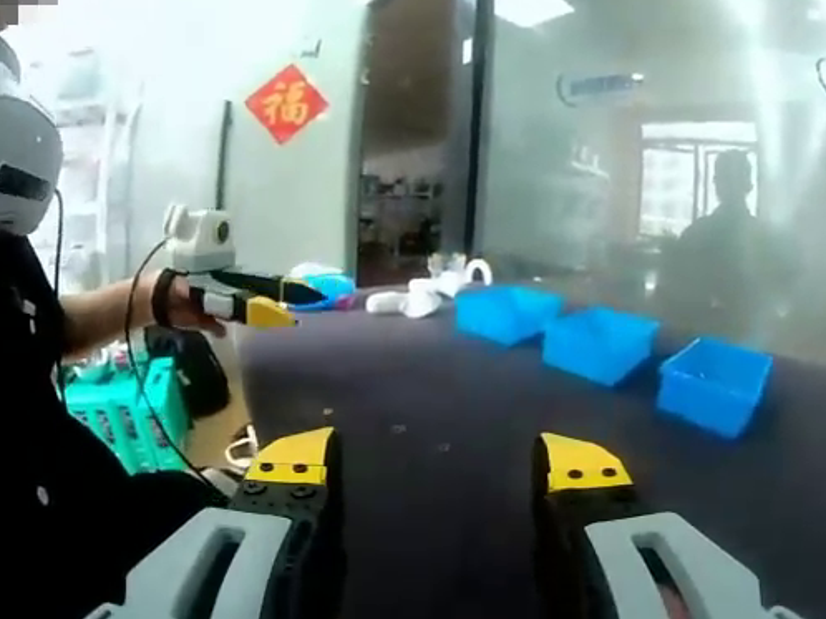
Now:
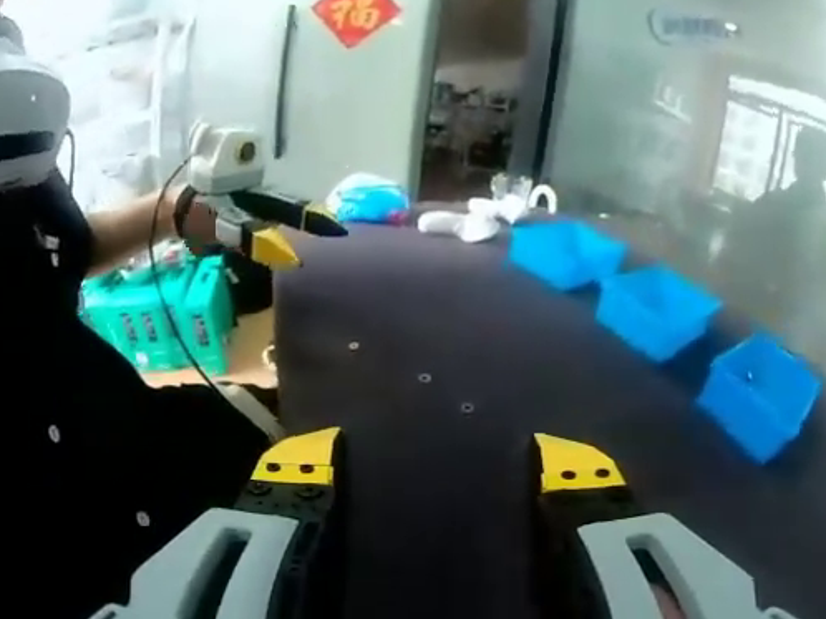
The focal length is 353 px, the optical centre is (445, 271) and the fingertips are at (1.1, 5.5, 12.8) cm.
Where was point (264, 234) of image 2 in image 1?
[257, 301]
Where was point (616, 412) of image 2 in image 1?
[581, 429]
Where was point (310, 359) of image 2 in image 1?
[286, 421]
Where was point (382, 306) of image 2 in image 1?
[347, 375]
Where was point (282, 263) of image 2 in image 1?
[276, 326]
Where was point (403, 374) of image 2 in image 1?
[379, 426]
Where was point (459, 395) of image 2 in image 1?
[434, 439]
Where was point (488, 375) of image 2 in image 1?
[459, 421]
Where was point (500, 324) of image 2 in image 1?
[458, 379]
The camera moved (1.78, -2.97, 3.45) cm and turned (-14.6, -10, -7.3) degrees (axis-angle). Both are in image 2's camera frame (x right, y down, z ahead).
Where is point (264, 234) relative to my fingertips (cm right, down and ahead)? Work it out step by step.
In image 1: (257, 301)
Lens distortion: too large to triangulate
Depth ~ 27.2 cm
Right of the camera ~ -15.5 cm
Down from the camera ~ -3.2 cm
Offset = (right, down, depth) - fingertips = (-15.5, -3.2, 27.2) - (1.1, 5.5, 12.8) = (-16.6, -8.7, 14.4) cm
Between the fingers? no
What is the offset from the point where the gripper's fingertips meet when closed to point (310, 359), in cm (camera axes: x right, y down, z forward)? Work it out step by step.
In image 1: (286, 421)
Lens distortion: too large to triangulate
Depth ~ 29.1 cm
Right of the camera ~ -12.0 cm
Down from the camera ~ 7.8 cm
Offset = (right, down, depth) - fingertips = (-12.0, 7.8, 29.1) - (1.1, 5.5, 12.8) = (-13.1, 2.3, 16.3) cm
Between the fingers? no
